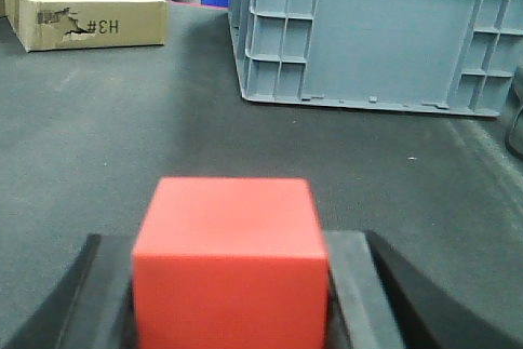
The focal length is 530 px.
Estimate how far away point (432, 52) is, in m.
0.76
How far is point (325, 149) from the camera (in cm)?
68.2
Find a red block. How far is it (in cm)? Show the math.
Pixel: (230, 258)
Edges: (134, 289), (326, 289)
Size in the image = 326 - 134 = 192 px
Actual size ≈ 3.2 cm
Distance from the camera = focal length * actual size / size in the image = 530 * 3.2 / 192 = 8.8 cm
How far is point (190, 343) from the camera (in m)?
0.09
